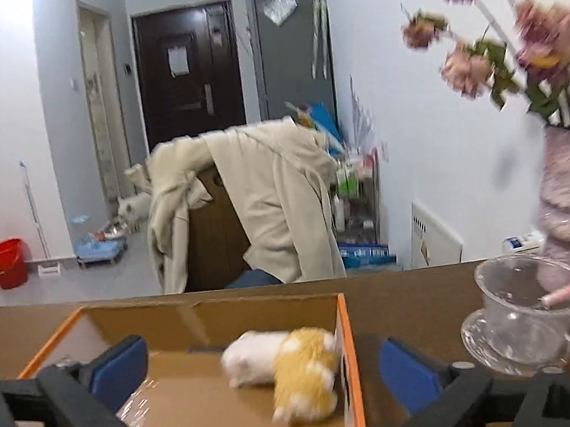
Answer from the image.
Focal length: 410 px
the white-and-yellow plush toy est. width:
0.058 meters.
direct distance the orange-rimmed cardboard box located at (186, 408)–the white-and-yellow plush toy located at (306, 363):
0.140 meters.
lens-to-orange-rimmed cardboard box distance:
0.407 meters.
